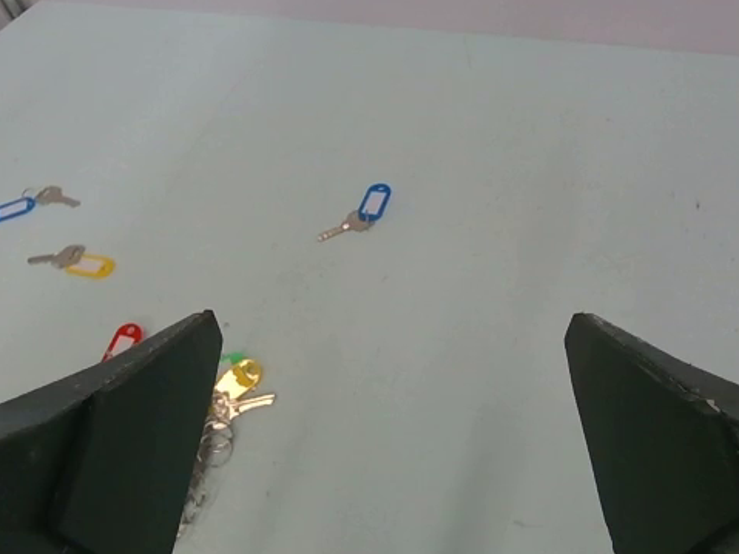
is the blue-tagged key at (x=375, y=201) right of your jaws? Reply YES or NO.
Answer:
NO
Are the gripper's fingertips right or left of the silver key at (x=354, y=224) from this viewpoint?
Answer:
right
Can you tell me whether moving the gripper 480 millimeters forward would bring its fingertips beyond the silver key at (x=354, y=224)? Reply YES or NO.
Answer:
YES
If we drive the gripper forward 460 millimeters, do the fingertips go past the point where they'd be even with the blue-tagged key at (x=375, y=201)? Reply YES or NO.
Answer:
YES
